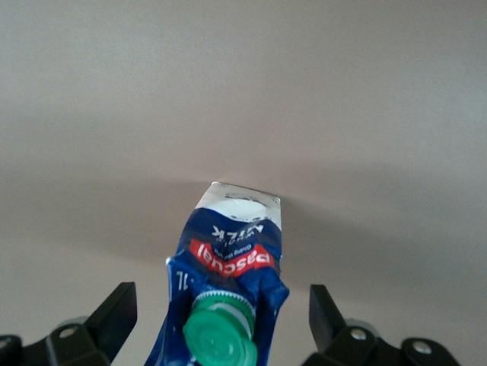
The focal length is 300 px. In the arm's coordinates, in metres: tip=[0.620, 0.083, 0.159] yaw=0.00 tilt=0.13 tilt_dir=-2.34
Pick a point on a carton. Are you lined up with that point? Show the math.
Carton: pixel (228, 268)
Spot straight below the gripper: (226, 291)
Error right in the picture ≈ 0.001 m
Error up in the picture ≈ 0.012 m
Picture right, in the arm's axes = (cos(yaw), sin(yaw)) = (cos(0.00), sin(0.00)) = (1.000, 0.000)
Picture up, in the arm's axes = (-sin(yaw), cos(yaw)) = (0.000, 1.000)
Move = error right · picture right + error up · picture up = 0.001 · (1.000, 0.000) + 0.012 · (0.000, 1.000) = (0.001, 0.012) m
Target = tip + move = (0.620, 0.083) + (0.001, 0.012) = (0.621, 0.095) m
Distance to move = √(0.001² + 0.012²) = 0.012 m
Lined up (within 0.02 m)? 0.012 < 0.02, so yes
